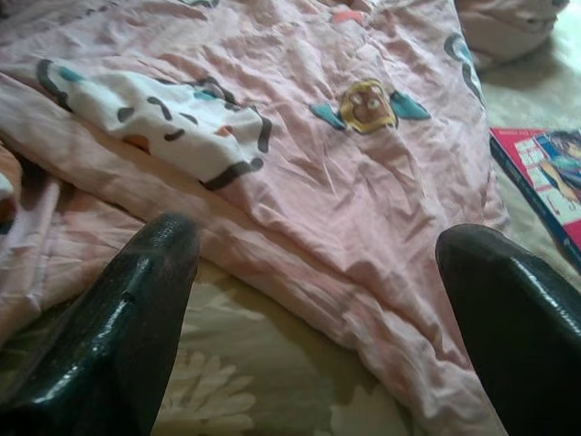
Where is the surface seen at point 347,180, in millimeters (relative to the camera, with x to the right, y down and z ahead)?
(53, -35, 350)

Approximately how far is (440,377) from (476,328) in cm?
19.1

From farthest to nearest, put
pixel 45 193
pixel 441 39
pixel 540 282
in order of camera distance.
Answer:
pixel 441 39 > pixel 45 193 > pixel 540 282

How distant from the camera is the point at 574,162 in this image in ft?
1.37

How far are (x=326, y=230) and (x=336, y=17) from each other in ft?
1.24

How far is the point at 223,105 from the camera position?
0.39 meters

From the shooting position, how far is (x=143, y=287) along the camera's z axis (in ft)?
0.21

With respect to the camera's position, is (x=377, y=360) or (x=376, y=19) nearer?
(x=377, y=360)

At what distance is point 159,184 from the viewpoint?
29.6cm

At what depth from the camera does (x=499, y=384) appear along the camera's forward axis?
7.4cm

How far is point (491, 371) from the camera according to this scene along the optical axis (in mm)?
77

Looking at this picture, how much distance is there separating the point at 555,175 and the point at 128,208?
0.43m

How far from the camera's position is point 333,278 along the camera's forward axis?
0.897 ft

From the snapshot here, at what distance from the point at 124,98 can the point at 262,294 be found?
0.689ft

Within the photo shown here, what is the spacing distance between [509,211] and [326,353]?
0.25m

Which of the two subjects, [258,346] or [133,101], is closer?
[258,346]

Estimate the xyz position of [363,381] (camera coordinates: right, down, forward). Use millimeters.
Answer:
(51, 115, 260)

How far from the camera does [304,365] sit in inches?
10.32

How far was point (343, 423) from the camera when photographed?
0.848 feet

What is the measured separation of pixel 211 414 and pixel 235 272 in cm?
10.0

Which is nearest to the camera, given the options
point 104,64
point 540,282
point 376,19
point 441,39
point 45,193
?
point 540,282

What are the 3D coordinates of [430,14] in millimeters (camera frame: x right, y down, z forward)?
(189, -276, 496)

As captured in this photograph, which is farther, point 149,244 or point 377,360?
point 377,360
